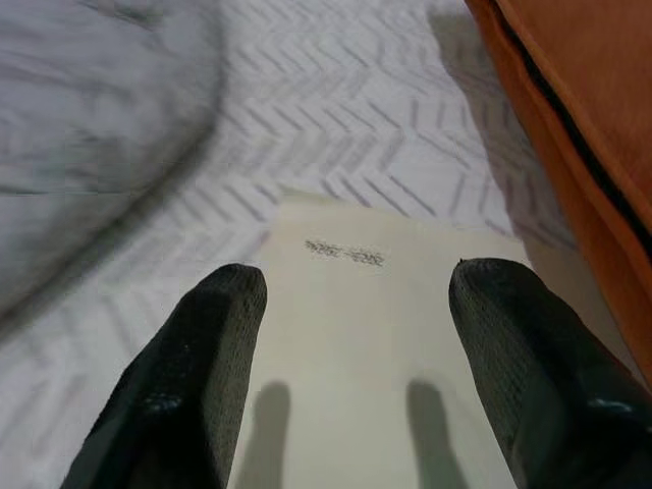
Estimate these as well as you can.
closer: the spot at (161, 206) or the spot at (563, 344):
spot at (563, 344)
depth of the spot at (561, 327) (m):
0.065
more distant of the spot at (67, 277) / the spot at (35, 403):
spot at (67, 277)
